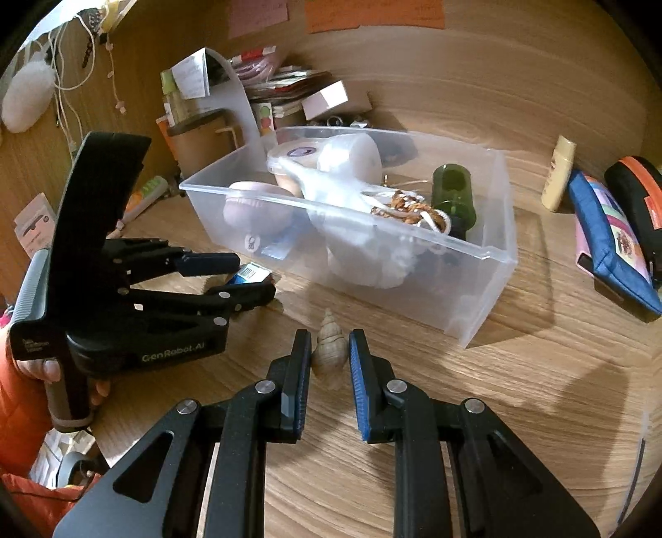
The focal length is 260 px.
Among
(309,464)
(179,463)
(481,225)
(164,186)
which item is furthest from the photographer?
(164,186)

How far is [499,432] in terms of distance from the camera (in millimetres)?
49

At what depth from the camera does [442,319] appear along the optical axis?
0.140 m

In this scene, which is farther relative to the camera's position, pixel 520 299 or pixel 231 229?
pixel 231 229

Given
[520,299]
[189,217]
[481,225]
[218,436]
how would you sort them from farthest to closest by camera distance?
[189,217] > [481,225] > [520,299] > [218,436]

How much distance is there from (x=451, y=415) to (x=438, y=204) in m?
0.162

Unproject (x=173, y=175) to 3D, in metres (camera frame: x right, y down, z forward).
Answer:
(-0.290, -0.188, 0.393)

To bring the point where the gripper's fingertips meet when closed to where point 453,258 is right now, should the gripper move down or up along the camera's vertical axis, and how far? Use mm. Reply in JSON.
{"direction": "up", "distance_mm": 44}

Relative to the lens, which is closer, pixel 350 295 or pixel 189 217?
pixel 350 295

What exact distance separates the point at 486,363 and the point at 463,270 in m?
0.072

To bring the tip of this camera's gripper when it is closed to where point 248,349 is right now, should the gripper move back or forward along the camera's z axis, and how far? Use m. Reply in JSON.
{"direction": "forward", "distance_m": 0.027}

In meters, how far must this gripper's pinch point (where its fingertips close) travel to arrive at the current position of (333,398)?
0.032

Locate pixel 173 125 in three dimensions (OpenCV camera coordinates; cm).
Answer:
(-24.3, -23.7, 29.9)

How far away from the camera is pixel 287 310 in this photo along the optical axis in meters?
0.176

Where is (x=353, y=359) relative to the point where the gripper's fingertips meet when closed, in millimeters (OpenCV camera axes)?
(10, -2, -28)

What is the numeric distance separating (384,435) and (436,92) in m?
0.364

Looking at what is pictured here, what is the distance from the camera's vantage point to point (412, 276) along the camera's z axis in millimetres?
128

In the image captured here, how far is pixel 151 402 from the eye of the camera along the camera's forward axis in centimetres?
13.0

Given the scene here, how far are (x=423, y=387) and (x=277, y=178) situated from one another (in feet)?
0.651

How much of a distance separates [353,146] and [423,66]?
8.12 inches

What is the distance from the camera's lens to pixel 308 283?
19.1cm

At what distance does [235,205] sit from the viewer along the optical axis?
16.9 cm

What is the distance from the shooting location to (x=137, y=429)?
4.51 inches

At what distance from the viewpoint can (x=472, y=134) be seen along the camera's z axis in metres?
0.263

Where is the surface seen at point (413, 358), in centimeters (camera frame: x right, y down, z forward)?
(5.2, 4.9, 14.0)

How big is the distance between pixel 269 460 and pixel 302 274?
13.1 centimetres

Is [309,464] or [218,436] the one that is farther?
[309,464]
